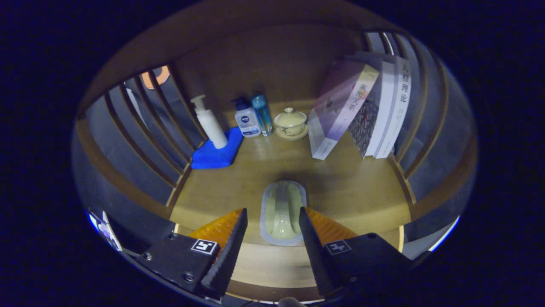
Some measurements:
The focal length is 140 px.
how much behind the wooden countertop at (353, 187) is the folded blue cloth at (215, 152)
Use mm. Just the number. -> 130
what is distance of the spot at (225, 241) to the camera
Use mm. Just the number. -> 73
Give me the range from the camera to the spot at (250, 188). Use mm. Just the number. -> 269
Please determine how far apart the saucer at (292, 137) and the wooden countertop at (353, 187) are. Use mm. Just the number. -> 202
